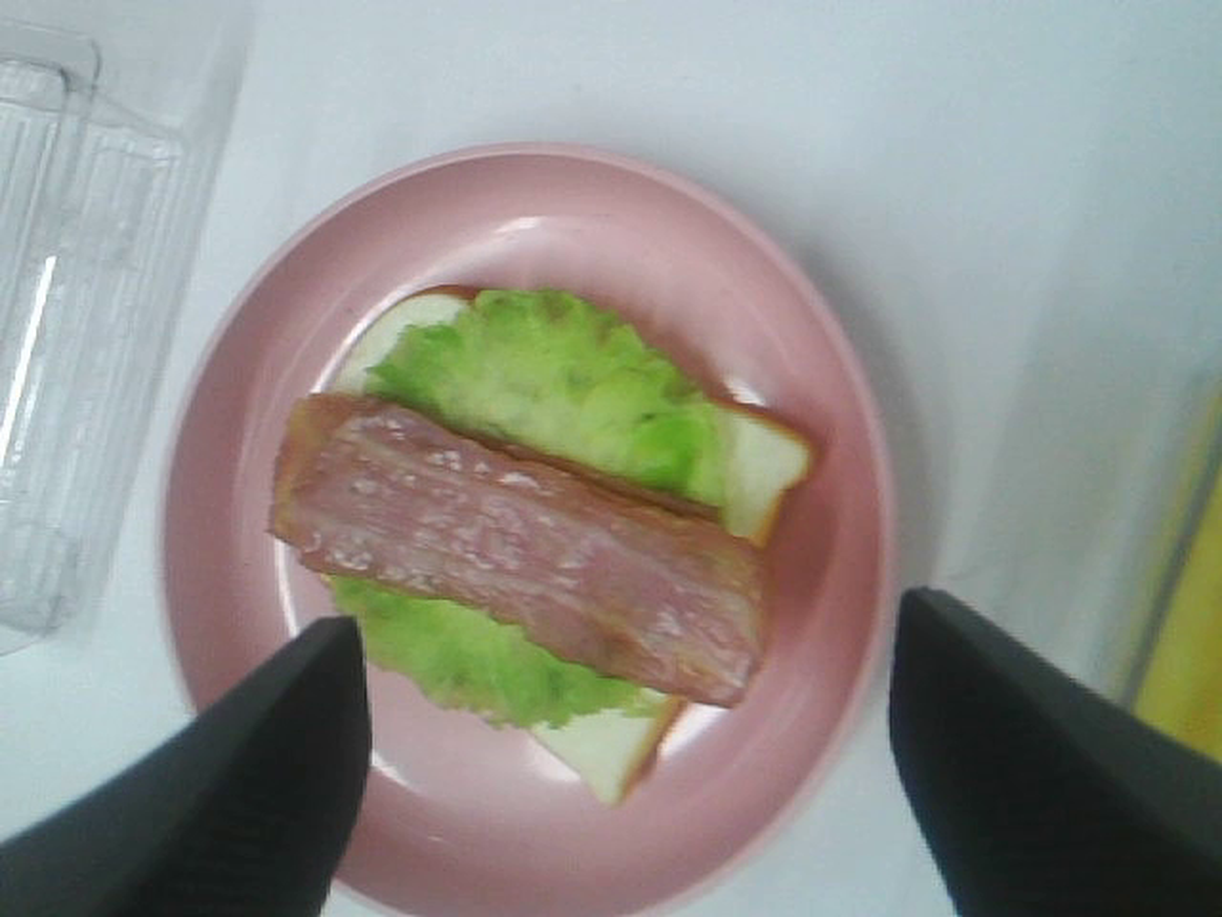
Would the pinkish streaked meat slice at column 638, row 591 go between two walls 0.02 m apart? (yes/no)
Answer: No
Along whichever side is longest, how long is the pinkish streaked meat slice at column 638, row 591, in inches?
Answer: 5.4 in
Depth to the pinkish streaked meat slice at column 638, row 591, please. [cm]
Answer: 23.5 cm
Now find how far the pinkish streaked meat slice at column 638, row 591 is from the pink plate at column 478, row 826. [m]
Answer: 0.092 m
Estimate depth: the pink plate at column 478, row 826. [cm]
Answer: 27.1 cm
